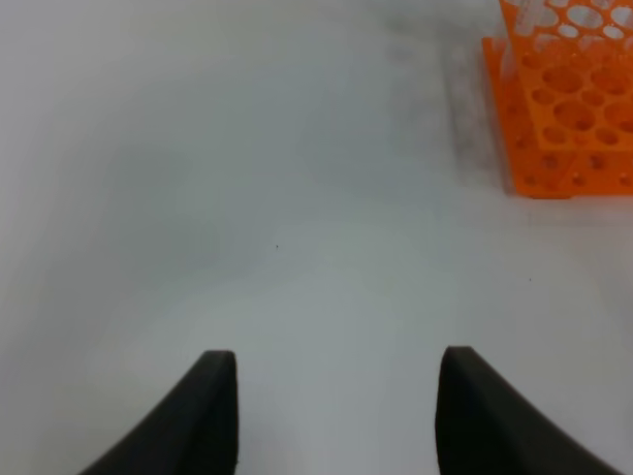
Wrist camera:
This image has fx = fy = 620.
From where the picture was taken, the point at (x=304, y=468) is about 35.0 centimeters away.
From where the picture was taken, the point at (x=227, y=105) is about 50.0 centimeters away.
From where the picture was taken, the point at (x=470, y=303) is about 41.6 centimeters away.
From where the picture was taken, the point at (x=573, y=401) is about 10.4 centimeters away.
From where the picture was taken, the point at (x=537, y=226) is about 45.6 centimeters away.
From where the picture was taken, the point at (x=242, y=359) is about 38.2 centimeters away.
